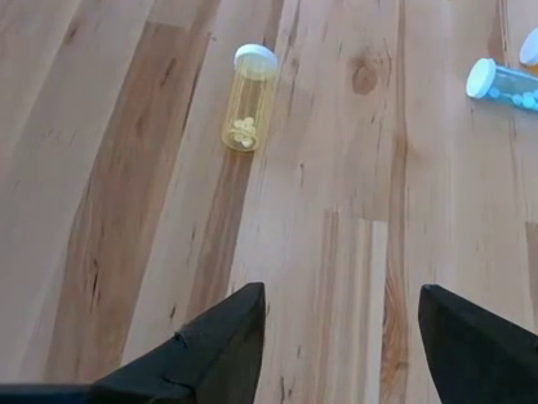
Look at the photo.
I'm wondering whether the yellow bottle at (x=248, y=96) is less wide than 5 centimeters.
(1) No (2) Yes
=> 2
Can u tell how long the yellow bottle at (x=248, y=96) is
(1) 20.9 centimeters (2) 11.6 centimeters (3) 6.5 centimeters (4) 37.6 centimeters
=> 3
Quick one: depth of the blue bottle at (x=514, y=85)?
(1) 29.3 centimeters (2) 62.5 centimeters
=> 1
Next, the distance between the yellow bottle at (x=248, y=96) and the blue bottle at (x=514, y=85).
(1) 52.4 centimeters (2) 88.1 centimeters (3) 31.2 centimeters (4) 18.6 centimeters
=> 4
